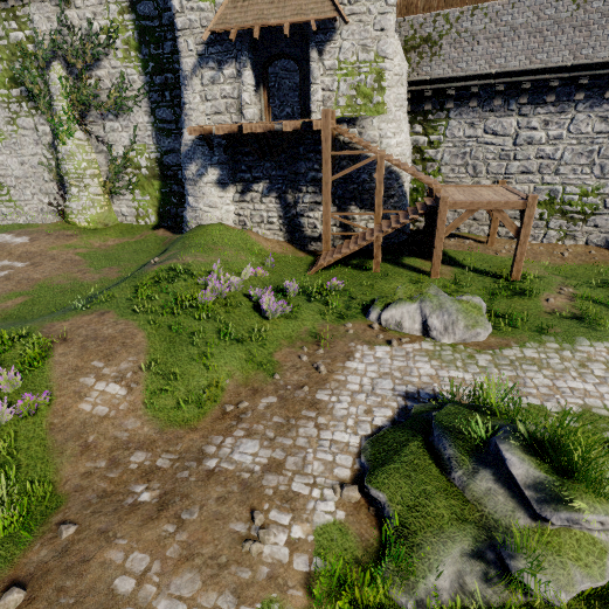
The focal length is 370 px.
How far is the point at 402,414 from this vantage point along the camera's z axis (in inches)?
348

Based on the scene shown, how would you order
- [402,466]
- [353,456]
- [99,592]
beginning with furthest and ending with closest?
[353,456] → [402,466] → [99,592]

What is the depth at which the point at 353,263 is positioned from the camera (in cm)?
1751

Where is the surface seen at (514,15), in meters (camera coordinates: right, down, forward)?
(8.52, -11.75, 15.45)

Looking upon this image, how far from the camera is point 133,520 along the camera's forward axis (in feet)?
20.1

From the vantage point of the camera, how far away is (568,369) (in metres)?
10.3

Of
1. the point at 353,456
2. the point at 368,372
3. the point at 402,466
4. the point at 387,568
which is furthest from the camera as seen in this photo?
the point at 368,372

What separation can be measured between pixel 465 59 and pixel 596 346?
43.7ft

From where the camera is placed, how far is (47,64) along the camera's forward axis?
21332mm

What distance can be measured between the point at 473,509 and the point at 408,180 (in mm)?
15722

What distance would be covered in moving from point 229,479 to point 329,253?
470 inches

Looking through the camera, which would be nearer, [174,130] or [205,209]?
[205,209]

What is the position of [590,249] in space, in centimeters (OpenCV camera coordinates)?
(1311, -253, 1775)

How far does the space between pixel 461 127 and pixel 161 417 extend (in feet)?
59.9

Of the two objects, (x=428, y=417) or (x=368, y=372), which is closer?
(x=428, y=417)

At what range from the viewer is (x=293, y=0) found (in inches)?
604

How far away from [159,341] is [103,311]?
2.89 metres

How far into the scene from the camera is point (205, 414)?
29.1 feet

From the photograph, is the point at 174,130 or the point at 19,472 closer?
the point at 19,472

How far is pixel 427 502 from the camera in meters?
6.31

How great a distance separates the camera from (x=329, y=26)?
15747mm

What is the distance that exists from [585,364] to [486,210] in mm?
9443

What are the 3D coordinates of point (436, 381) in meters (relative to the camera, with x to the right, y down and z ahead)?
(3.41, 2.00, 9.92)
